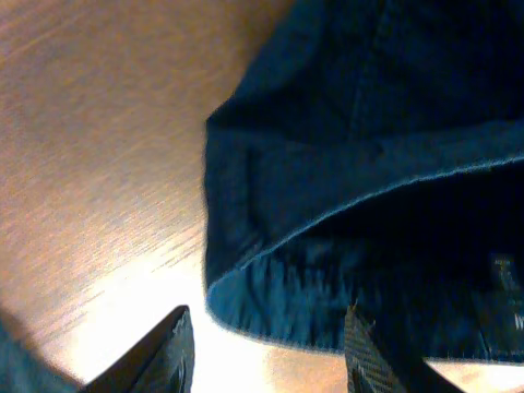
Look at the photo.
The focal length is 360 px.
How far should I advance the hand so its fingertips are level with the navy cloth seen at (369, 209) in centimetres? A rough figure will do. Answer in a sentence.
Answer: In the pointing direction, the distance still to close between the jaws and the navy cloth seen at (369, 209) is 12 cm.
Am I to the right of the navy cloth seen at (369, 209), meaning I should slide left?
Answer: No
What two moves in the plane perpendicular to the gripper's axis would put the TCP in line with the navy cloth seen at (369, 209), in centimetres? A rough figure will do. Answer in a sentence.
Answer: The sideways and vertical offset from the gripper's axis to the navy cloth seen at (369, 209) is 6 cm to the right and 3 cm down.
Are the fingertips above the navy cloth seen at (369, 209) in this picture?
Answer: No.
